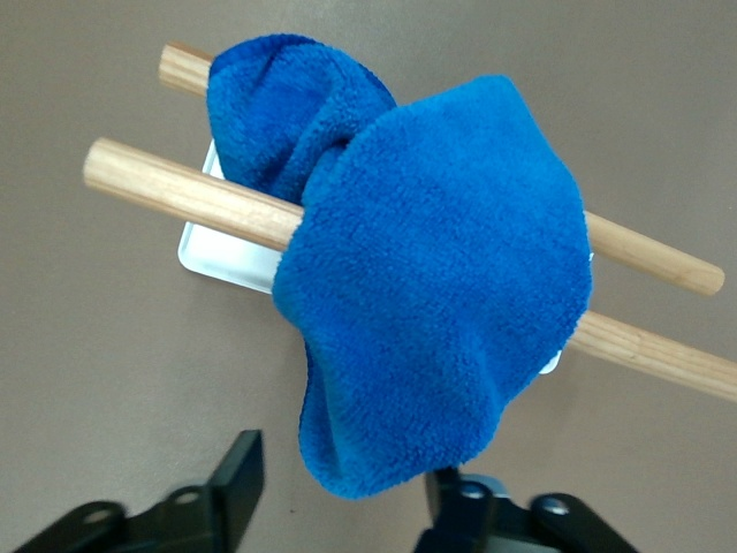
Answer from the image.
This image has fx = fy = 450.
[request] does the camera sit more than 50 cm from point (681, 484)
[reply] No.
